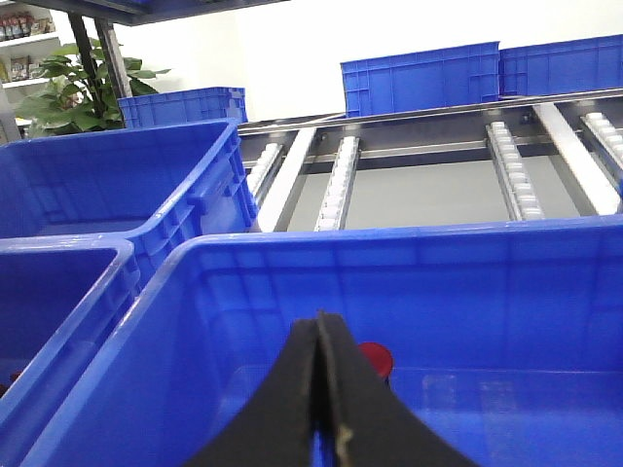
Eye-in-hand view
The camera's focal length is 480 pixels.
Which is more close to camera, the point at (x=208, y=161) or the point at (x=432, y=441)?
[A] the point at (x=208, y=161)
[B] the point at (x=432, y=441)
[B] the point at (x=432, y=441)
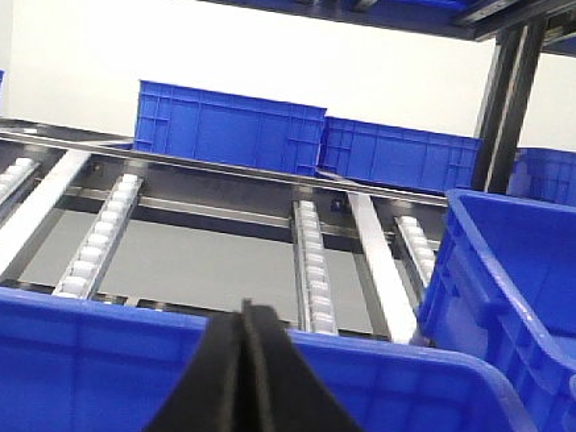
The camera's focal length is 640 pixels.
Which is more close to camera, the point at (x=530, y=74) or the point at (x=567, y=370)?
[A] the point at (x=567, y=370)
[B] the point at (x=530, y=74)
[A] the point at (x=567, y=370)
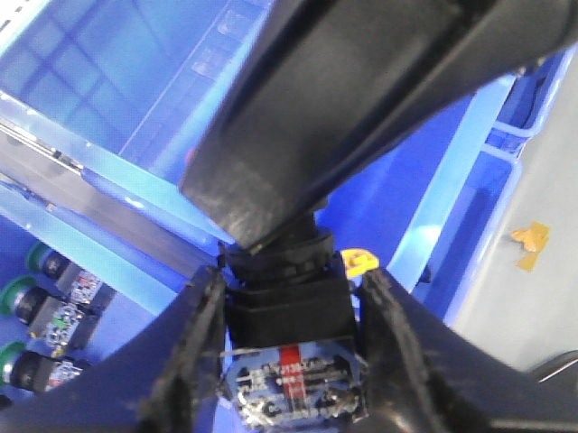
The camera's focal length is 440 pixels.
Which is more close to camera, the point at (x=234, y=56) or the point at (x=296, y=299)?
[A] the point at (x=296, y=299)
[B] the point at (x=234, y=56)
[A] the point at (x=296, y=299)
